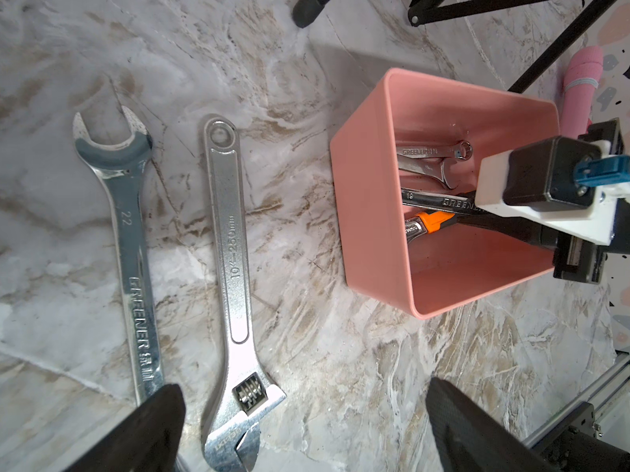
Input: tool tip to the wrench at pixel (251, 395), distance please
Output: Approximately 0.120 m.
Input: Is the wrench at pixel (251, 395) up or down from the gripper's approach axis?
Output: Down.
